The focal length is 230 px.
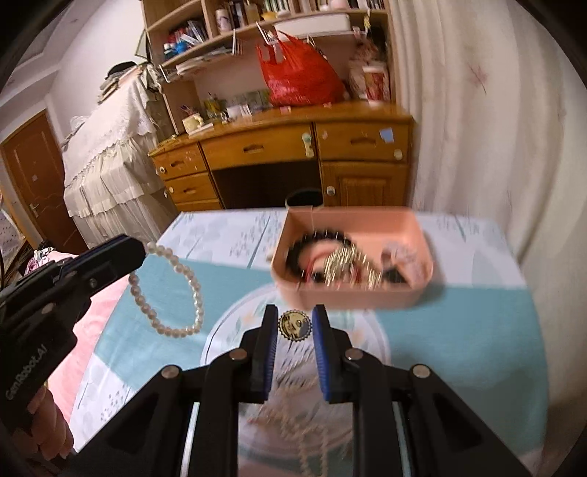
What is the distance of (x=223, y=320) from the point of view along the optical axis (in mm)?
258

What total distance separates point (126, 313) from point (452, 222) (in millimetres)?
559

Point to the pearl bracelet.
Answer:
[172, 294]

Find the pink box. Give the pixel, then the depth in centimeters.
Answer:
(352, 297), 21.6 centimeters

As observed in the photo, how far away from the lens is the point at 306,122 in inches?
26.85

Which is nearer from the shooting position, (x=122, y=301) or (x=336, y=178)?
(x=122, y=301)

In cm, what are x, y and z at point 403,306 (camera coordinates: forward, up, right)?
(21.9, -5.9, 11.9)

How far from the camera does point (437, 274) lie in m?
0.244

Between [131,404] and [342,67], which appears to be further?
[342,67]

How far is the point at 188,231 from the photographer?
0.408 metres

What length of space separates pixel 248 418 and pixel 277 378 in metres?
0.052

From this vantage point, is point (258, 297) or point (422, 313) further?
point (258, 297)

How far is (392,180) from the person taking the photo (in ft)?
2.487

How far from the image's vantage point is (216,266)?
325mm

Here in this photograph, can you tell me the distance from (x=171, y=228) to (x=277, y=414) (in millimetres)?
415

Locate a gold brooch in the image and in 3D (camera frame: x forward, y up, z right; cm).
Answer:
(294, 325), at (11.7, -3.9, 0.0)

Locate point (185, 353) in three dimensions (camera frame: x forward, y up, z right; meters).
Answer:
(0.229, -0.123, -0.133)

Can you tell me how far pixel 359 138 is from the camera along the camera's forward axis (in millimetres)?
677

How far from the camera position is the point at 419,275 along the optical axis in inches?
7.75

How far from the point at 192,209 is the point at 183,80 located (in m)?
0.827
